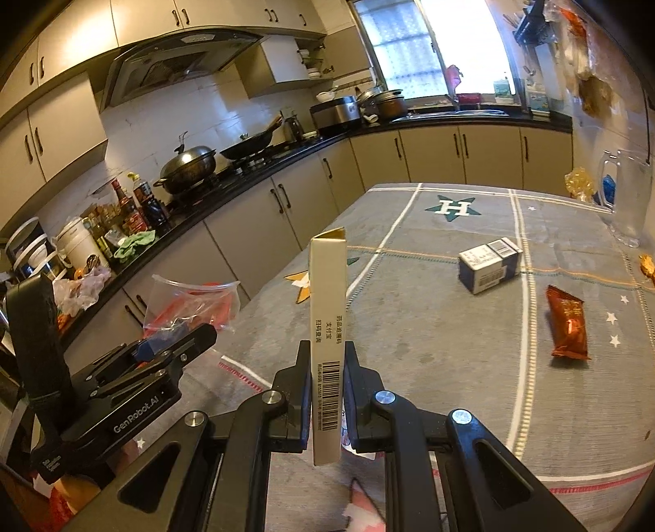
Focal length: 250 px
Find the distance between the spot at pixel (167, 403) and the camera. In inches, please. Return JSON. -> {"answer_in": 4.2}
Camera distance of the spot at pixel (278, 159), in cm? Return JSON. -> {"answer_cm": 112.5}
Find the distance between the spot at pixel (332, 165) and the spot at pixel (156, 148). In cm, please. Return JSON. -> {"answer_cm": 103.2}
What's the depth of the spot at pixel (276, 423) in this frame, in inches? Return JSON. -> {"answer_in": 2.7}
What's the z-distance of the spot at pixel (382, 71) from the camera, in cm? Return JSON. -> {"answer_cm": 147.2}
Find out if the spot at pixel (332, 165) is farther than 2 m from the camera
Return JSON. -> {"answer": false}
